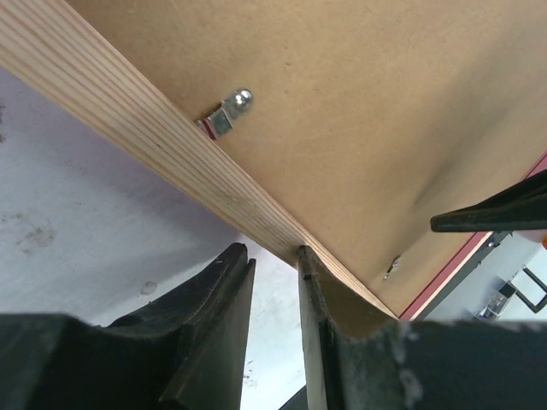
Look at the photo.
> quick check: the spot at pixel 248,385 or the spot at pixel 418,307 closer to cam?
The spot at pixel 248,385.
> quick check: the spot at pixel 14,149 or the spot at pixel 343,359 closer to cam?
The spot at pixel 343,359.
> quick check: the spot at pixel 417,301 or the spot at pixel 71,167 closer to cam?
The spot at pixel 71,167.
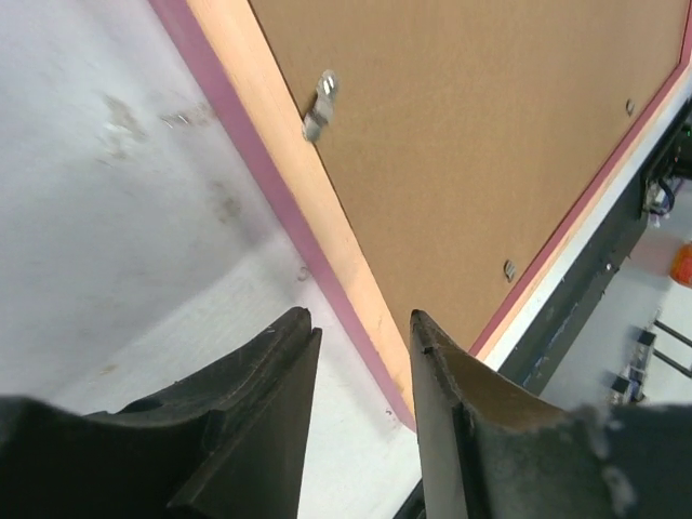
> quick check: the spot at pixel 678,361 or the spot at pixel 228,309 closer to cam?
The spot at pixel 228,309.
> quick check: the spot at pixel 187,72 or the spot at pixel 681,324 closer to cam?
The spot at pixel 187,72.
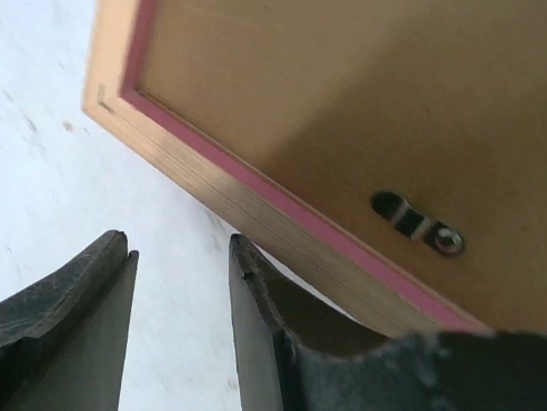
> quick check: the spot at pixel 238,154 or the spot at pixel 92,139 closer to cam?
The spot at pixel 238,154.
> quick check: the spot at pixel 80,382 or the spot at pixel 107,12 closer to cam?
The spot at pixel 80,382.
